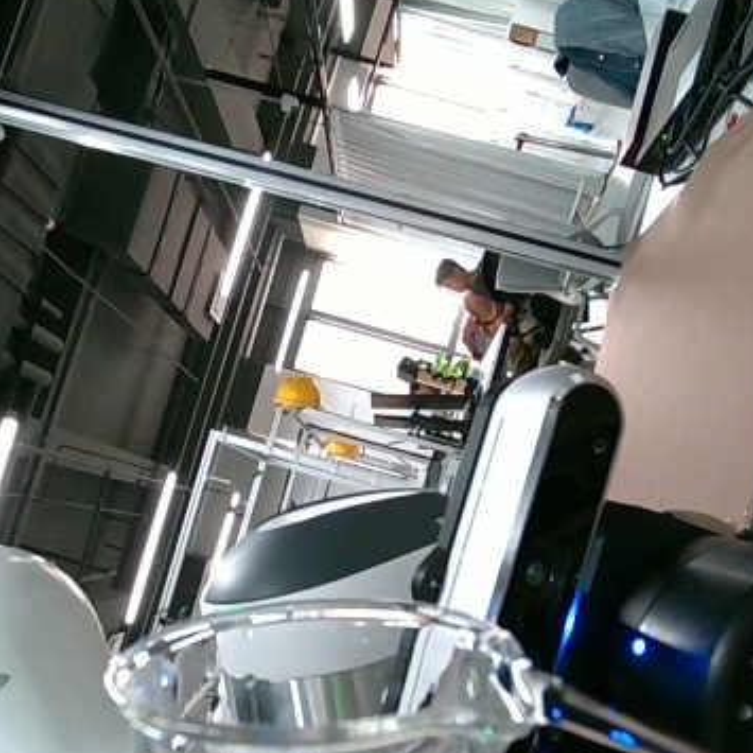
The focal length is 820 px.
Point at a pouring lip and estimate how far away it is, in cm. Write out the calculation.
Position in the image: (505, 722)
Endpoints: (104, 677), (503, 677)
Span in pixels = 503 - 104 = 399 px
Real span ≈ 5.3 cm
Distance from the camera = focal length * real span / span in pixels = 820 * 5.3 / 399 = 10.9 cm
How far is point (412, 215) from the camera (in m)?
1.323
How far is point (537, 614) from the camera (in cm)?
16.0
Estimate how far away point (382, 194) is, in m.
1.327
